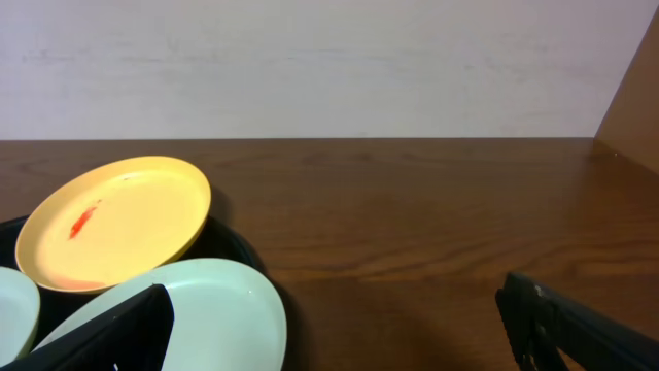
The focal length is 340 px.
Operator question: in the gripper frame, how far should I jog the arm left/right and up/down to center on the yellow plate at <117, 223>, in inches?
left: 8.9 inches; down: 4.6 inches
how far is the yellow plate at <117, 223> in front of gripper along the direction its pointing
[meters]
approximately 0.235 meters
